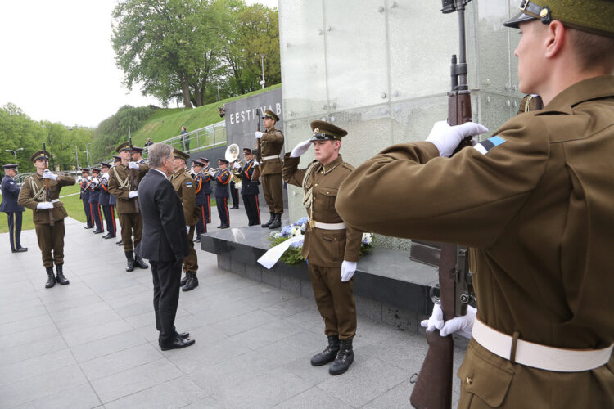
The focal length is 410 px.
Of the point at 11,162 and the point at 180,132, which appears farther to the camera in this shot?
the point at 11,162

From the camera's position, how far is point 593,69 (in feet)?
3.48

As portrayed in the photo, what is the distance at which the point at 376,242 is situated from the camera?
20.1 ft

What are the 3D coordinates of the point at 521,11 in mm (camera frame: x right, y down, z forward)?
(576, -518, 1114)

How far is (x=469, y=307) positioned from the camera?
1.88 meters

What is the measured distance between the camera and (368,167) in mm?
1047

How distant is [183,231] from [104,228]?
504 inches

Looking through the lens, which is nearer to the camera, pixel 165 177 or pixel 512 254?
pixel 512 254

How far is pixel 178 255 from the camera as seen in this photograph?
4594mm

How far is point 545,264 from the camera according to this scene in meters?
1.01

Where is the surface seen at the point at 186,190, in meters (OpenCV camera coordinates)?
(-2.04, -0.24, 7.01)

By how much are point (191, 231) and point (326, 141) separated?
14.0 feet

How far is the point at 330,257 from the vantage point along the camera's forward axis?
389 cm

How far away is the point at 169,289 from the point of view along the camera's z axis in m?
4.69

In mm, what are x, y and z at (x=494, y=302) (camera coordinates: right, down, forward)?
(541, 283, 1198)

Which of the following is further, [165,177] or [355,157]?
[355,157]

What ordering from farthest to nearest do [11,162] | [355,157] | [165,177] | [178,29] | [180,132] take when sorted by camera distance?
1. [11,162]
2. [178,29]
3. [180,132]
4. [355,157]
5. [165,177]

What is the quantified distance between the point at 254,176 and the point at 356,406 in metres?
8.16

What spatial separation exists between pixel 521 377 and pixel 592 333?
224 millimetres

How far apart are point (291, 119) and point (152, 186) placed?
3684mm

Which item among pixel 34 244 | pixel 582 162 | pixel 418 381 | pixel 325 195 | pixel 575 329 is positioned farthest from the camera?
pixel 34 244

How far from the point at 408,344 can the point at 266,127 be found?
595cm

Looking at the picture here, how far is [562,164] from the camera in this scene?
0.93m
